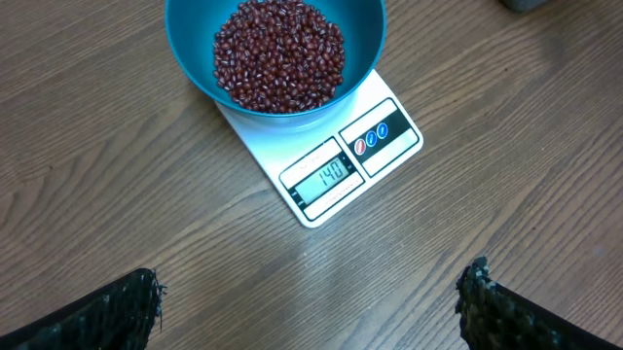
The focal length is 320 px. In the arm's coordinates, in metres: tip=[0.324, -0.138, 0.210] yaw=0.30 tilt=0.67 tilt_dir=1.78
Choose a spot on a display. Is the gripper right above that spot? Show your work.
Display: at (327, 176)
Where the gripper would land: (294, 256)
Error right in the image ≈ 0.029 m
Error up in the image ≈ 0.076 m
Image right, in the arm's axes = (cos(yaw), sin(yaw)) = (cos(0.30), sin(0.30)) = (0.955, 0.296)
Image up, in the arm's axes = (-sin(yaw), cos(yaw)) = (-0.296, 0.955)
Move = error right × image right + error up × image up = 0.029 × (0.955, 0.296) + 0.076 × (-0.296, 0.955) = (0.005, 0.081) m
Goal = tip + move = (0.324, -0.138) + (0.005, 0.081) = (0.329, -0.057) m
Length of the move = √(0.005² + 0.081²) = 0.081 m
Lined up (within 0.02 m)? 0.081 ≥ 0.02, so no
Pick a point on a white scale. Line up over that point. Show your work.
White scale: at (327, 152)
Where the gripper would land: (294, 256)
Error right in the image ≈ 0.029 m
Error up in the image ≈ 0.099 m
Image right, in the arm's axes = (cos(yaw), sin(yaw)) = (cos(0.30), sin(0.30)) = (0.955, 0.296)
Image up, in the arm's axes = (-sin(yaw), cos(yaw)) = (-0.296, 0.955)
Move = error right × image right + error up × image up = 0.029 × (0.955, 0.296) + 0.099 × (-0.296, 0.955) = (-0.002, 0.103) m
Goal = tip + move = (0.324, -0.138) + (-0.002, 0.103) = (0.322, -0.035) m
Length of the move = √((-0.002)² + 0.103²) = 0.103 m
Lined up before the move (within 0.02 m)? 0.103 ≥ 0.02, so no
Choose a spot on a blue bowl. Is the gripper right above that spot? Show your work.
Blue bowl: at (196, 17)
Where the gripper would land: (294, 256)
Error right in the image ≈ -0.089 m
Error up in the image ≈ 0.195 m
Image right, in the arm's axes = (cos(yaw), sin(yaw)) = (cos(0.30), sin(0.30)) = (0.955, 0.296)
Image up, in the arm's axes = (-sin(yaw), cos(yaw)) = (-0.296, 0.955)
Move = error right × image right + error up × image up = -0.089 × (0.955, 0.296) + 0.195 × (-0.296, 0.955) = (-0.143, 0.160) m
Goal = tip + move = (0.324, -0.138) + (-0.143, 0.160) = (0.181, 0.022) m
Length of the move = √((-0.143)² + 0.160²) = 0.215 m
Lined up (within 0.02 m)? 0.215 ≥ 0.02, so no
